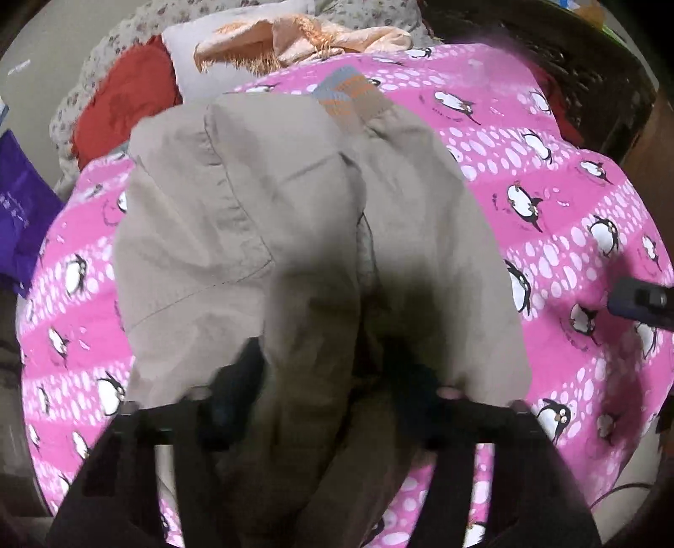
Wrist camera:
Please compute the straight-line distance between point (533, 156) and the beige jacket at pixel (294, 219). (Unit: centimeters)
28.6 cm
Estimate the camera's range to point (533, 156). (Unit: centimeters)
20.1 cm
The beige jacket at pixel (294, 219) vs point (526, 293): is the first one nearer the camera?
yep
How far back from the lens is point (220, 229)? (Unit: centimeters)
12.8 cm
What is the distance between the camera and point (141, 324)? (Unit: centimeters)
11.7 cm
how far is it point (220, 229) to point (526, 293)
(Unit: centimeters)
22.7 cm
